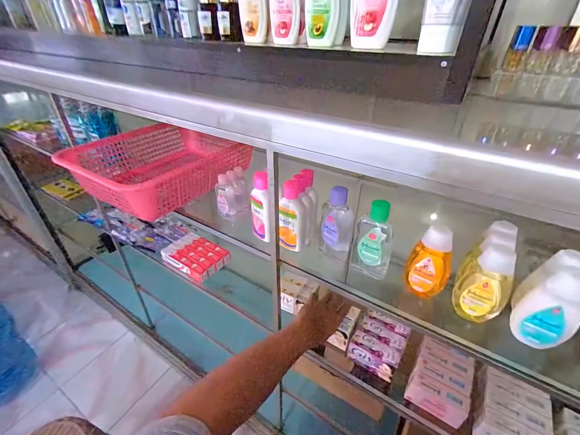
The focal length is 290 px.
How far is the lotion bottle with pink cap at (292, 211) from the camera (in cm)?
49.4
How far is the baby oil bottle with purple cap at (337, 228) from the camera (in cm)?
47.3
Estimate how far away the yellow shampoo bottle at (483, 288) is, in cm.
37.8
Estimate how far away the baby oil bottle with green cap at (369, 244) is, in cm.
44.0
